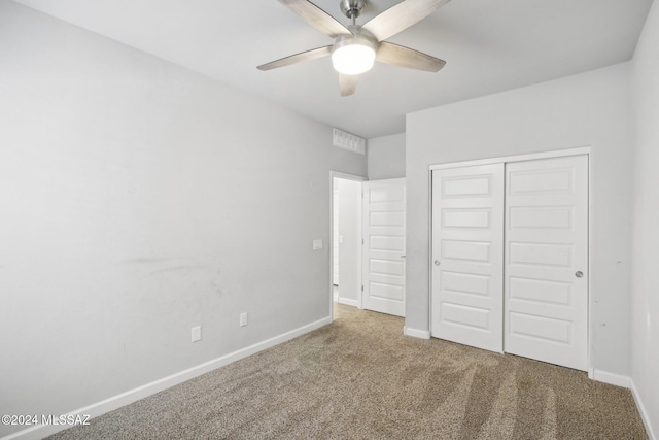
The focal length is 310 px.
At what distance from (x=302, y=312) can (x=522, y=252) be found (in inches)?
99.6

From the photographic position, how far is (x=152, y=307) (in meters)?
2.50

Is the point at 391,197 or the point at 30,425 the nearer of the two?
the point at 30,425

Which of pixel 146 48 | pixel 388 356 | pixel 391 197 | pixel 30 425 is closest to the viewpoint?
pixel 30 425

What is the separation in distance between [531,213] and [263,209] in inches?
108

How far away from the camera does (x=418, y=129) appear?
3746 mm

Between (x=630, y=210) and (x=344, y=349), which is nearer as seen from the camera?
(x=630, y=210)

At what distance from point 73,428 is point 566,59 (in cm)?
458

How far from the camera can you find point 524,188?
3.13 metres

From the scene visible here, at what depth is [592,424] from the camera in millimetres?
2131

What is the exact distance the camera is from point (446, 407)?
231cm

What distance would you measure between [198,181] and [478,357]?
323 centimetres

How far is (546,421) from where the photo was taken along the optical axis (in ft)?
7.06

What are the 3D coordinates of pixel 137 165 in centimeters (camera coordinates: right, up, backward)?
(-149, 42, -243)

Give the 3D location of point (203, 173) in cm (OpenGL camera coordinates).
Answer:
(-115, 42, -285)

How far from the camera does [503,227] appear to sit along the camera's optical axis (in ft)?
10.6

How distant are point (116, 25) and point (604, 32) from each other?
3386 millimetres

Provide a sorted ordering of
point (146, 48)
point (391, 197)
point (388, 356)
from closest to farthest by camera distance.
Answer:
1. point (146, 48)
2. point (388, 356)
3. point (391, 197)

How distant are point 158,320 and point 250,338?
1012 mm

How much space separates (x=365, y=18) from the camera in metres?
2.01

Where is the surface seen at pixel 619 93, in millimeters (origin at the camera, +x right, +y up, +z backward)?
(2471, 1080, -2660)

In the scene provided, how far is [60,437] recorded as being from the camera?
2.00 m

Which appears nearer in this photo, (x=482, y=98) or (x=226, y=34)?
(x=226, y=34)
